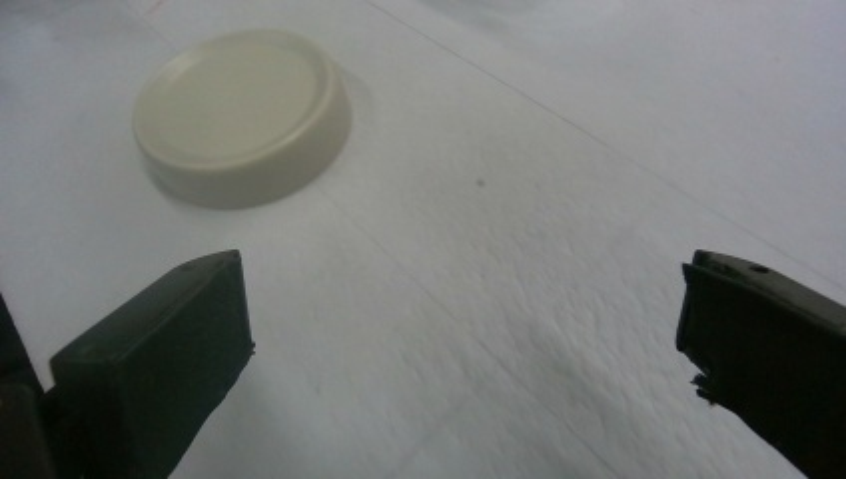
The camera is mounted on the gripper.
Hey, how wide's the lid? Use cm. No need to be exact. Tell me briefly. I'd estimate 8 centimeters.
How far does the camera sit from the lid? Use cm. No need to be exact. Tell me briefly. Approximately 17 centimeters.
